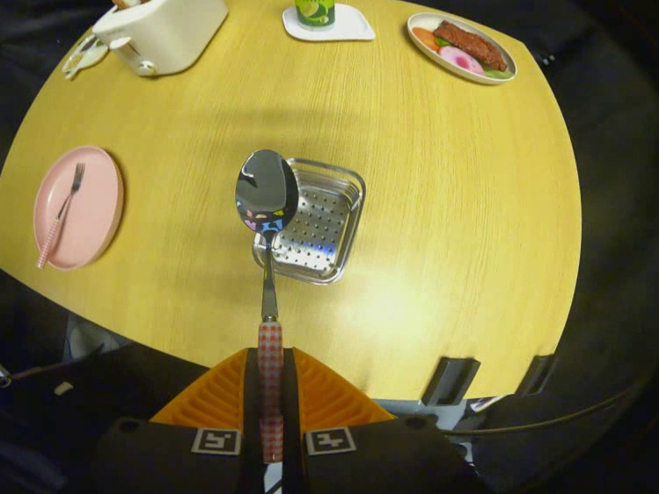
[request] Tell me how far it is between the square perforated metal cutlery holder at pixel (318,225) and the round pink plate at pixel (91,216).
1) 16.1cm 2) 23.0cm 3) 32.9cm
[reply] 3)
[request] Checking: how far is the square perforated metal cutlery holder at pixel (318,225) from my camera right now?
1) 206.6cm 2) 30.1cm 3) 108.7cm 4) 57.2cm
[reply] 2)
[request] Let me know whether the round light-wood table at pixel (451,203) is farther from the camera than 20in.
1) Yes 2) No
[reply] 2)
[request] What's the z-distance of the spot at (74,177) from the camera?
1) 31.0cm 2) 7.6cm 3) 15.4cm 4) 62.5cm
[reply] 1)
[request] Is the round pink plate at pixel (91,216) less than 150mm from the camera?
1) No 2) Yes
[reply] 1)
